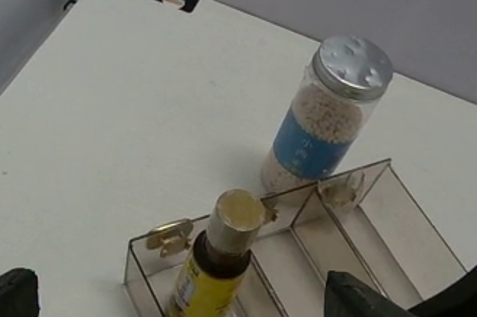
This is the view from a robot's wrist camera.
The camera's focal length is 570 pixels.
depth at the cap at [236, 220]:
31.0 centimetres
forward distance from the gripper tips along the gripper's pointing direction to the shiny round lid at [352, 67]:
26.2 centimetres
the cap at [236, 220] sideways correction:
2.5 centimetres to the right
